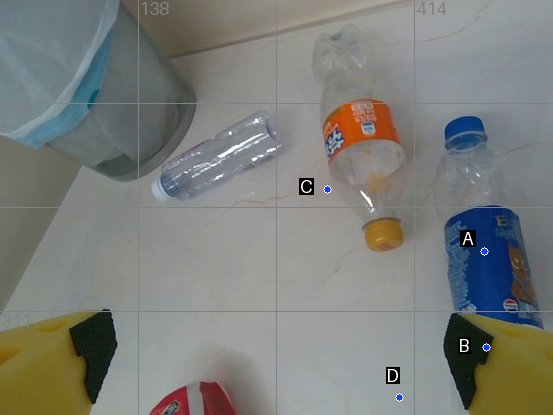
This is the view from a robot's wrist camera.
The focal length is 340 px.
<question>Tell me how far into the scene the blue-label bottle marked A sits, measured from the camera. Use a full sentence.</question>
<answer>The picture puts the blue-label bottle marked A at a depth of 21.7 centimeters.</answer>
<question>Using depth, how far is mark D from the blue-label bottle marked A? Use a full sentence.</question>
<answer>The Euclidean distance from mark D to the blue-label bottle marked A measures 12.9 centimeters.</answer>
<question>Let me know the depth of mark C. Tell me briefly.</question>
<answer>Mark C appears at a camera distance of 36.8 centimeters.</answer>
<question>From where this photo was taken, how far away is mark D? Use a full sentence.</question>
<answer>In camera coordinates, mark D has a depth of 25.7 centimeters.</answer>
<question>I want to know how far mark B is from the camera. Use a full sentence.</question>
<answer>Mark B has a depth from the camera of 7.7 centimeters.</answer>
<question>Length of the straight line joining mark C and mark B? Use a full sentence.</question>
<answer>In the real scene, mark C and mark B are separated by 29.6 centimeters, point to point.</answer>
